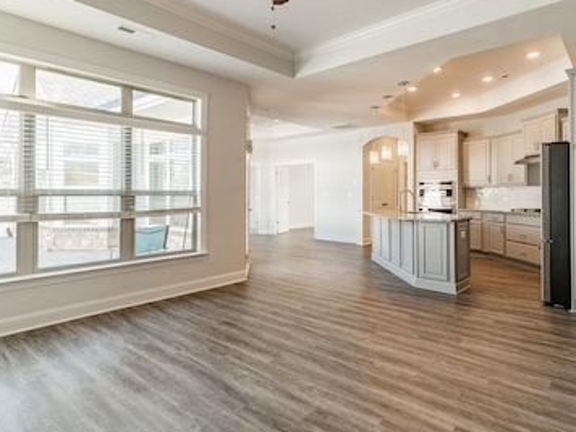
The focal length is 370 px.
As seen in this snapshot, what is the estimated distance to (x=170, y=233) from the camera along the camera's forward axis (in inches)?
179

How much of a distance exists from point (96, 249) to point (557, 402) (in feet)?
13.2

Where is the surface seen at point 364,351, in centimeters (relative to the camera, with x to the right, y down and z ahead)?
(59, 104, 294)

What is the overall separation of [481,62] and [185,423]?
18.4ft

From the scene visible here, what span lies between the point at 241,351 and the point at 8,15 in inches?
138

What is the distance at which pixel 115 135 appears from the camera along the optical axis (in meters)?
3.87

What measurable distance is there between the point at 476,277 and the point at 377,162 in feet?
13.5

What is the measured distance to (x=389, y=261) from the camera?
237 inches

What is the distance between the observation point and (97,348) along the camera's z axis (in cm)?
297

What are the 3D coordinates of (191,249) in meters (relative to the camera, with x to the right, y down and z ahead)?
(-1.26, 0.42, 4.74)

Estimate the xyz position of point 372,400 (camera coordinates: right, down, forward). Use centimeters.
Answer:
(50, 108, 227)

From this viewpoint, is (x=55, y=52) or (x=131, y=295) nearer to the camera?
(x=55, y=52)

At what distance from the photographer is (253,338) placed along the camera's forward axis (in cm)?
319

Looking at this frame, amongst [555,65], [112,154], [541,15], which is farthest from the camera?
[555,65]

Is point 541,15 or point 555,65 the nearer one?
point 541,15

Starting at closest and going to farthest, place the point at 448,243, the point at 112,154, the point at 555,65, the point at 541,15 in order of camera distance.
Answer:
the point at 541,15 → the point at 112,154 → the point at 448,243 → the point at 555,65

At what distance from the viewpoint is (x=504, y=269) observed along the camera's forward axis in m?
6.15

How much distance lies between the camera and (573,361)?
279cm

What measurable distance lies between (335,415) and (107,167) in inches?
128

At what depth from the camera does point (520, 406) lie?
2.21 m

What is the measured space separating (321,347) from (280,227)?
8052 millimetres

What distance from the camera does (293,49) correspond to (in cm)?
454

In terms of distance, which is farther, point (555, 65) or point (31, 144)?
point (555, 65)
